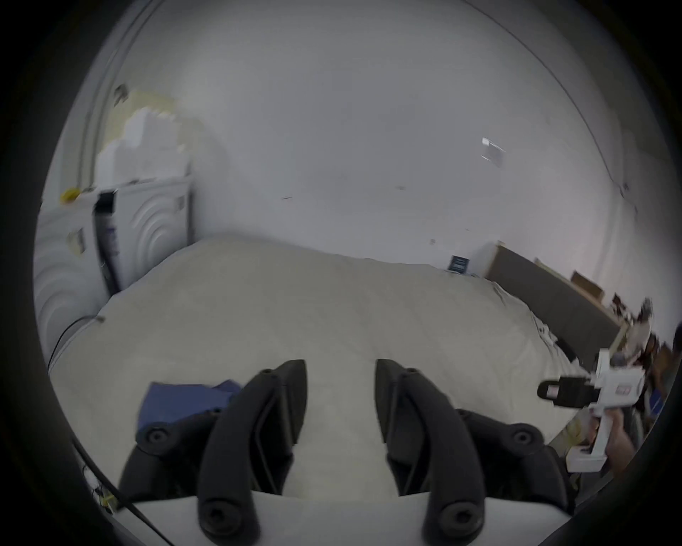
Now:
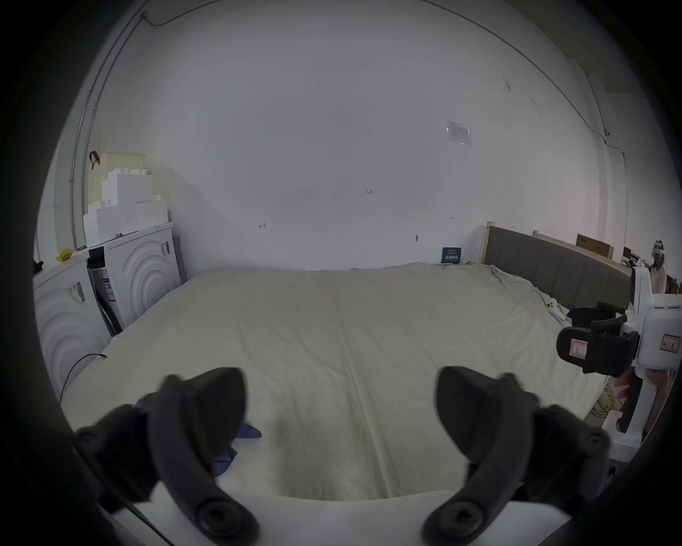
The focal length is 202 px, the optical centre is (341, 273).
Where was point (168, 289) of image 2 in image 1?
[174, 248]
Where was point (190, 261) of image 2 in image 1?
[200, 221]
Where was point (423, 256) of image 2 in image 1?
[433, 260]
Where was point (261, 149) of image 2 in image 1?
[301, 120]
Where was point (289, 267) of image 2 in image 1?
[305, 245]
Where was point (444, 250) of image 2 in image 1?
[454, 258]
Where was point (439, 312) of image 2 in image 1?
[450, 317]
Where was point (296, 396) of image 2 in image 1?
[333, 381]
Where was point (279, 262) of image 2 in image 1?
[295, 238]
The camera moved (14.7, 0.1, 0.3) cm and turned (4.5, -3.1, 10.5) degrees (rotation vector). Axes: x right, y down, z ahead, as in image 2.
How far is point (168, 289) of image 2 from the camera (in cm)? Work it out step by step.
In image 1: (174, 248)
Lens distortion: too large to triangulate
Estimated depth ≈ 91.6 cm
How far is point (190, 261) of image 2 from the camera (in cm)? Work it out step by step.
In image 1: (200, 221)
Lens distortion: too large to triangulate
Estimated depth ≈ 114.6 cm
